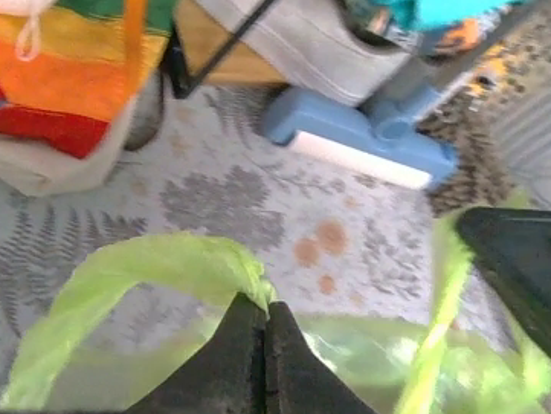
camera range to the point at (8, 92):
17 in
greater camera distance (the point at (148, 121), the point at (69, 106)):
The point at (148, 121)
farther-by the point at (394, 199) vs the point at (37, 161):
11 in
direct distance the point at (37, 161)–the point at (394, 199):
17 in
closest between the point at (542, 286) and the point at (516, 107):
The point at (542, 286)
